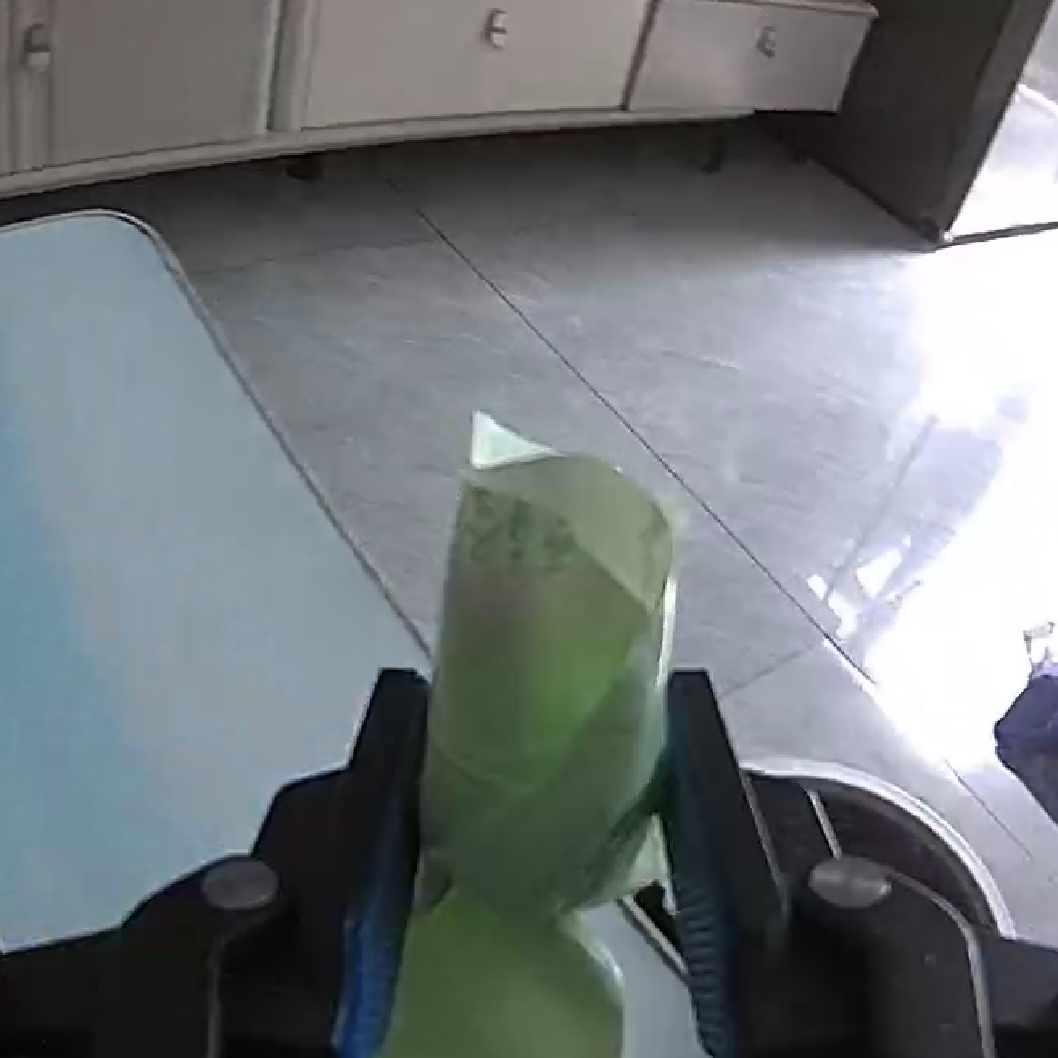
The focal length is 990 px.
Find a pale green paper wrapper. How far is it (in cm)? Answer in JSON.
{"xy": [545, 688], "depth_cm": 9.2}
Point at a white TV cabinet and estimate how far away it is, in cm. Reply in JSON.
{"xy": [303, 60], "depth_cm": 118.6}
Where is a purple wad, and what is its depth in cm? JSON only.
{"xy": [1052, 723], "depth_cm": 23.5}
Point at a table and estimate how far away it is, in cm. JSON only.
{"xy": [42, 512], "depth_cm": 30.0}
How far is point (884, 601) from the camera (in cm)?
105.0
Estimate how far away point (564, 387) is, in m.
1.205
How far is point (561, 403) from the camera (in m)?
1.178
